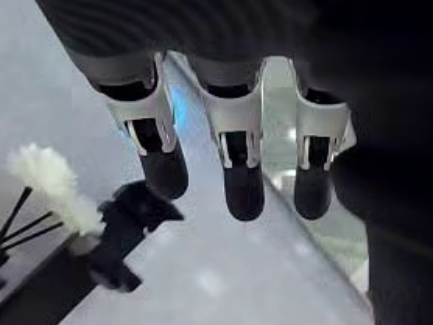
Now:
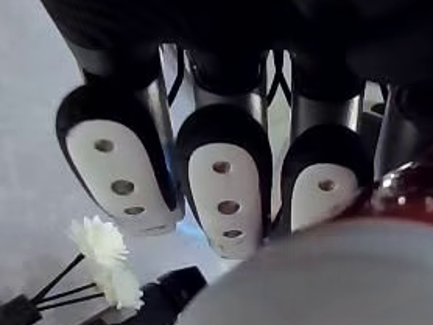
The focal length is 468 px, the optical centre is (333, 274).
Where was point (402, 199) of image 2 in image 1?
moved
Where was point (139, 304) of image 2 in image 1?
[101, 226]
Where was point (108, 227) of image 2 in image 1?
[46, 155]
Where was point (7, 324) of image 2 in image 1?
out of view
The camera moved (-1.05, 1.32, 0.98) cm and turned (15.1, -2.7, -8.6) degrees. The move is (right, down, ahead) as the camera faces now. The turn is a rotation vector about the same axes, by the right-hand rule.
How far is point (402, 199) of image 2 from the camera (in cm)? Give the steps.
Match in image 1: it moved, so can't triangulate
Depth by eye ≈ 6.4 cm
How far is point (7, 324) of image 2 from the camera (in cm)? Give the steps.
Match in image 1: out of view, so can't triangulate
Depth by eye ≈ 32.2 cm
